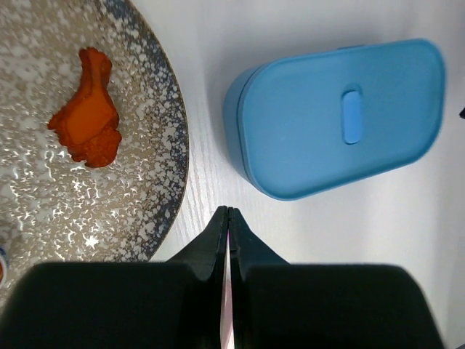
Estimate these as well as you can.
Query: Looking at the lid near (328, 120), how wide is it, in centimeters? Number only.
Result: 10.2
